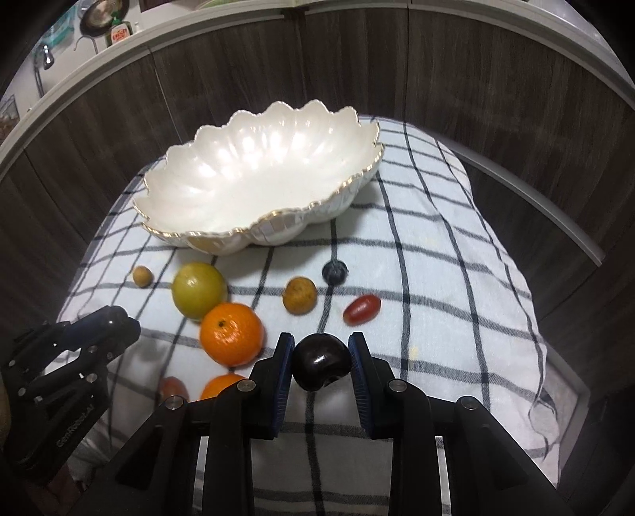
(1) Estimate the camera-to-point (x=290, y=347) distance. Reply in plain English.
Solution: 0.109 m, roughly.
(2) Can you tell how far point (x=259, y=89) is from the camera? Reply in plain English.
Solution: The depth is 0.563 m.
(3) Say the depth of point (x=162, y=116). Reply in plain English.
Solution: Close to 0.431 m.
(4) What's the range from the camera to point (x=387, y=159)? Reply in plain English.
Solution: Roughly 0.306 m.
